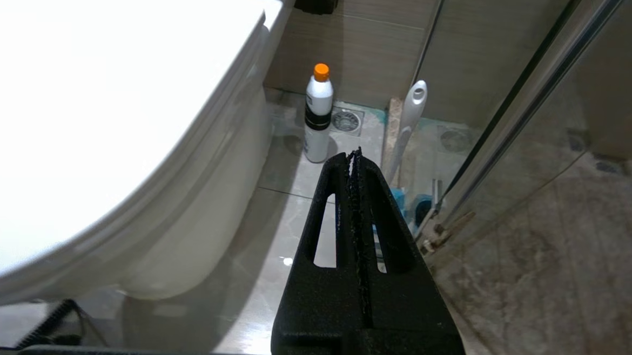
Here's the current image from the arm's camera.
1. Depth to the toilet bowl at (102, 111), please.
15.4 inches
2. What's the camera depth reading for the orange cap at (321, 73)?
28.9 inches
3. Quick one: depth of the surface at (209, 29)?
19.2 inches
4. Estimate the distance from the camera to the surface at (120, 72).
16.9 inches
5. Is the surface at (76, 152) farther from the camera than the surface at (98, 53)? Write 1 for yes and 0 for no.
0
